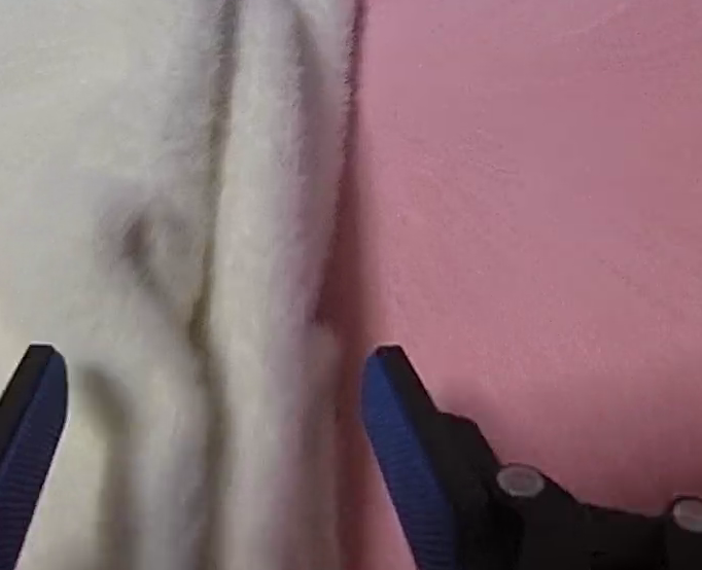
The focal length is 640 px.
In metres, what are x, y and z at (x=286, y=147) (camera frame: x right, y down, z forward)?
(-0.016, -0.035, 0.158)

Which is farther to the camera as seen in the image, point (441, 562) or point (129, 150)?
point (129, 150)

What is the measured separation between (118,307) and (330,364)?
60mm

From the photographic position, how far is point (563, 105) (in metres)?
0.192

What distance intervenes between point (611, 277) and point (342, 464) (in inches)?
3.59

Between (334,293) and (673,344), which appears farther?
(334,293)

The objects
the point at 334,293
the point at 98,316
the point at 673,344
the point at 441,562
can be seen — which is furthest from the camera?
the point at 334,293

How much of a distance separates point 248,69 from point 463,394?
0.351ft

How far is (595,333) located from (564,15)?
113mm

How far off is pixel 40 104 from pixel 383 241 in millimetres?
111

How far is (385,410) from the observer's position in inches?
4.27

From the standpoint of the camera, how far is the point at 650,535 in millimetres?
78

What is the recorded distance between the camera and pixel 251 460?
0.419 feet

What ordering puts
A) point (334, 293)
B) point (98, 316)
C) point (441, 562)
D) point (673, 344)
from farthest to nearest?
point (334, 293), point (673, 344), point (98, 316), point (441, 562)

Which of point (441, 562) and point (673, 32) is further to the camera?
point (673, 32)

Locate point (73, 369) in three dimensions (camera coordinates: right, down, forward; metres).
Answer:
(-0.058, 0.020, 0.124)

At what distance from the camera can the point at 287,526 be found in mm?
129

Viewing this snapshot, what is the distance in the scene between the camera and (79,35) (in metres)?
0.168

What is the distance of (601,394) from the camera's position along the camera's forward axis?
0.162 m

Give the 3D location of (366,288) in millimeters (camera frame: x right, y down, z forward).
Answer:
(5, 1, 186)

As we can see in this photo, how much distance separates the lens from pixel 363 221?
19.3cm

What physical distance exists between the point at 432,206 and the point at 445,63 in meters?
0.054

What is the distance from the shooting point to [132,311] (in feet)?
0.423
